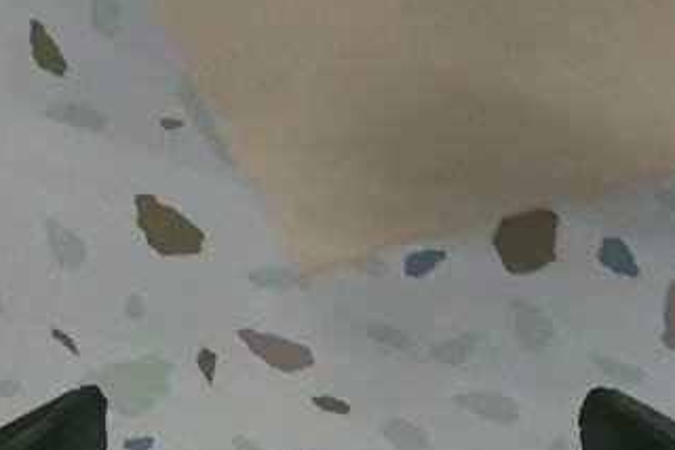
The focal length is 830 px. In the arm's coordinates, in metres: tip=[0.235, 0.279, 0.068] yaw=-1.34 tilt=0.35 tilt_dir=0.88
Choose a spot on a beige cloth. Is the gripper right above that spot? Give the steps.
Beige cloth: at (456, 9)
Where the gripper would land: (396, 254)
Error right in the image ≈ 0.010 m
Error up in the image ≈ 0.057 m
Image right, in the arm's axes = (cos(yaw), sin(yaw)) = (cos(-1.34), sin(-1.34)) = (0.229, -0.973)
Image up, in the arm's axes = (-sin(yaw), cos(yaw)) = (0.973, 0.229)
Move = error right × image right + error up × image up = 0.010 × (0.229, -0.973) + 0.057 × (0.973, 0.229) = (0.058, 0.003) m
Target = tip + move = (0.235, 0.279) + (0.058, 0.003) = (0.293, 0.282) m
Distance to move = √(0.058² + 0.003²) = 0.058 m
Lined up (within 0.02 m)? 0.058 ≥ 0.02, so no
